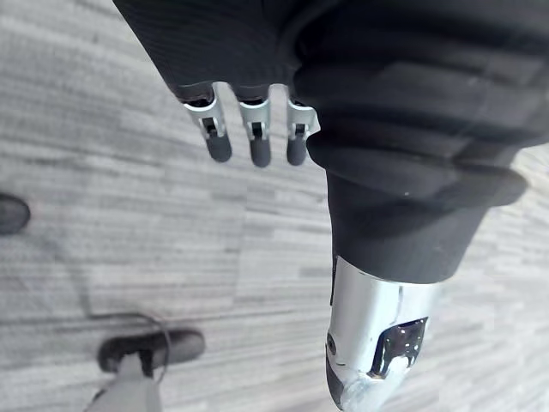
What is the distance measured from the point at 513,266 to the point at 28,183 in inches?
76.96

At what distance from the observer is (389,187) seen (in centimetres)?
6.1

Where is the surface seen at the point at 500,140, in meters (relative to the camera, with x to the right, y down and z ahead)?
(0.052, -0.018, 0.060)

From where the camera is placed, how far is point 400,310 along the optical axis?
82 millimetres

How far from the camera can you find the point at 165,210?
1.571 feet

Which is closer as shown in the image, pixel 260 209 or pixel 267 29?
pixel 267 29

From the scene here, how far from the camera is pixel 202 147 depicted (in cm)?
50.9

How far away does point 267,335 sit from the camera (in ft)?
1.965

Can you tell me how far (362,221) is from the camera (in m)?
0.073

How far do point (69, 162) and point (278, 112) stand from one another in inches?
16.16

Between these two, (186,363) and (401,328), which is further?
(186,363)

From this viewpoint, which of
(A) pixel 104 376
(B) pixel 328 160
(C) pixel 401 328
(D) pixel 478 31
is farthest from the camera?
(A) pixel 104 376

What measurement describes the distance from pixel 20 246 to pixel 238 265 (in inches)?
13.83

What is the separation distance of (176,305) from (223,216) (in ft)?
0.633

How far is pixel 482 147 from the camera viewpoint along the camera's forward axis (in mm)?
60

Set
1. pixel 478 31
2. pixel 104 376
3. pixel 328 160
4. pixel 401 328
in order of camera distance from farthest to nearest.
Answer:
pixel 104 376 → pixel 401 328 → pixel 328 160 → pixel 478 31

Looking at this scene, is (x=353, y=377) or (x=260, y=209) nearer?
(x=353, y=377)

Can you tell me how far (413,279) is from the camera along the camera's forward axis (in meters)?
0.075

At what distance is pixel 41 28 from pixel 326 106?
21.77 inches

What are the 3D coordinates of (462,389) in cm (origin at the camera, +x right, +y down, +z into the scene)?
(80.2, 77.0, 112.2)

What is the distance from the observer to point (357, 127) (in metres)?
0.061

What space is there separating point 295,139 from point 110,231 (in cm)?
40.9

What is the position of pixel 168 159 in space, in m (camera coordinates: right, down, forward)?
(-0.211, -0.103, 0.478)
